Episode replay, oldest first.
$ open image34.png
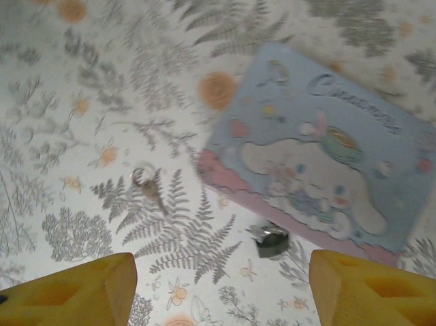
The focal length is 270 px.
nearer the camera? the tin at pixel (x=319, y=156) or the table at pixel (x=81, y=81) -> tin
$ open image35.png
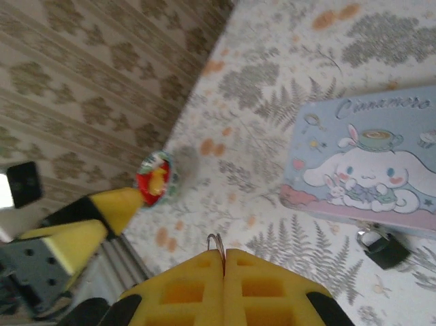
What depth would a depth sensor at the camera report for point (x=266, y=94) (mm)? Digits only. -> 477
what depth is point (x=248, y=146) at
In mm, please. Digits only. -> 462
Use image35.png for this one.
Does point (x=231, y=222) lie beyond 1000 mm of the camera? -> No.
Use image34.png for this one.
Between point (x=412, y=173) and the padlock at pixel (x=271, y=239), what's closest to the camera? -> point (x=412, y=173)
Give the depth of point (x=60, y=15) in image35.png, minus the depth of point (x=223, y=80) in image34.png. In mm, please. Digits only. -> 235
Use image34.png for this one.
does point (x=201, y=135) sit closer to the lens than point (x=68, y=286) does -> No.
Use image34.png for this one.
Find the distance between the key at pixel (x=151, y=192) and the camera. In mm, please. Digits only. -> 268
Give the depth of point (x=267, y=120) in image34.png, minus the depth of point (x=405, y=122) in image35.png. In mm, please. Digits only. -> -34
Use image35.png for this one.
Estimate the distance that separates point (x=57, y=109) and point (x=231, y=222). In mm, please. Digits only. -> 440
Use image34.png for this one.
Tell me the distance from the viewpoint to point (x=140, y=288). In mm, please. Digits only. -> 259
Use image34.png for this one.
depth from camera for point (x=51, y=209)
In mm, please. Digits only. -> 260
